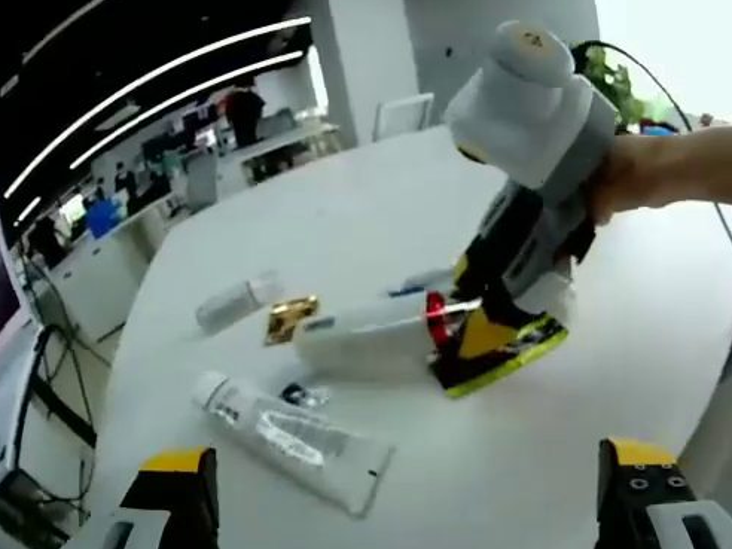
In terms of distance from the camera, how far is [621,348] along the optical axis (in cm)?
19.5

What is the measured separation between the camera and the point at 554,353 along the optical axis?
218 millimetres

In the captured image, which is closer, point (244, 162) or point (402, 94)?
point (244, 162)

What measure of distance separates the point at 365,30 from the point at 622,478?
10.479 ft

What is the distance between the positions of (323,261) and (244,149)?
2955 millimetres

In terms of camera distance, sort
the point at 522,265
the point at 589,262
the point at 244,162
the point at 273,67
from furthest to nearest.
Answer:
the point at 273,67 > the point at 244,162 > the point at 589,262 > the point at 522,265

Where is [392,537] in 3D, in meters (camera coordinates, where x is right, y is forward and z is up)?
(0.010, 0.141, -0.157)

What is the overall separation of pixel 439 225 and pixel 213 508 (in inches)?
16.75

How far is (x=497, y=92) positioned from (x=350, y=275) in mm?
298

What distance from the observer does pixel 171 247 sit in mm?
761

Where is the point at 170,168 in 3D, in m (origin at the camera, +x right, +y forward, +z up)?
(-3.089, 4.069, 1.682)

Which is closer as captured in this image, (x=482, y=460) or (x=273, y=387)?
(x=482, y=460)

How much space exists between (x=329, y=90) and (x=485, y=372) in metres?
3.205

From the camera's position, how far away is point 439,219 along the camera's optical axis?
45.8 cm

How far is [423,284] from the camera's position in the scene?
33.2 cm

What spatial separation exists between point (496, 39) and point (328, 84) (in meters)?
3.202

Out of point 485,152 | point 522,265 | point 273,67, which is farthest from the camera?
point 273,67

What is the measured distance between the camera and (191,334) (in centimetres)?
38.2

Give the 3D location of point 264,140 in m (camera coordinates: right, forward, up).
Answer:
(-1.156, 3.169, 1.481)

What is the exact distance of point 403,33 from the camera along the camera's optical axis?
240.9cm

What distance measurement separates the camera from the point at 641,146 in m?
0.101

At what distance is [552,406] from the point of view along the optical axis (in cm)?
18.2

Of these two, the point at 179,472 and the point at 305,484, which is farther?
the point at 305,484
